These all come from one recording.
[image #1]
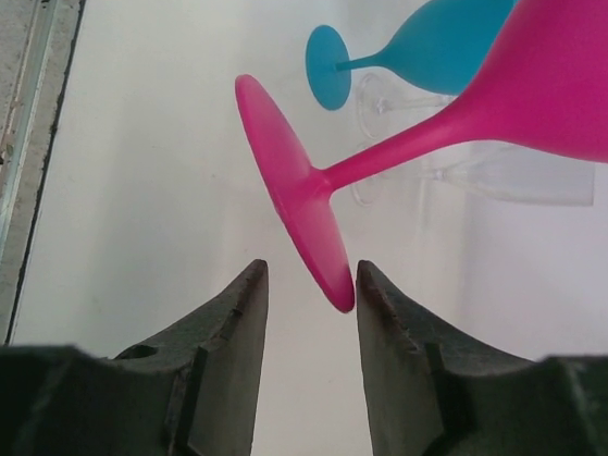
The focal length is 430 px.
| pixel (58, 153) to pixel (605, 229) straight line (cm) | 76.9 |
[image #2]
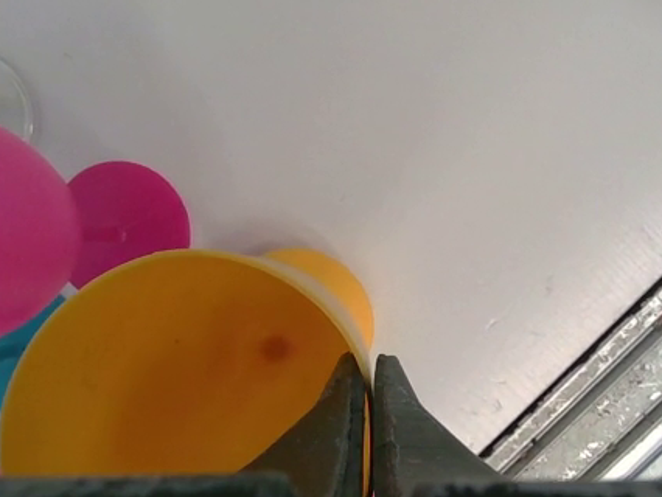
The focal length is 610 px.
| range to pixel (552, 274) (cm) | 29.3 |
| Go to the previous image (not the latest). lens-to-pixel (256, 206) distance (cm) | 32.1 |
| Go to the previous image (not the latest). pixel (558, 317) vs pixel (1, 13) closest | pixel (1, 13) |
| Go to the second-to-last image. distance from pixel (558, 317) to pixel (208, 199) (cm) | 65.9 |
